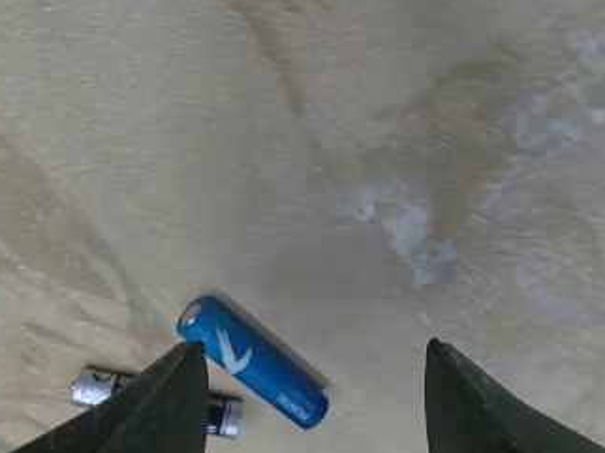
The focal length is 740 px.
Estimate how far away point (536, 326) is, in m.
0.17
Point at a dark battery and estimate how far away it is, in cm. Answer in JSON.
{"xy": [91, 380], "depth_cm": 18.6}
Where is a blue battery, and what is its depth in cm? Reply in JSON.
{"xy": [207, 324], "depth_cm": 16.5}
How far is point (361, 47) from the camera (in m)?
0.13
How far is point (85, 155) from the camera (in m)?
0.14
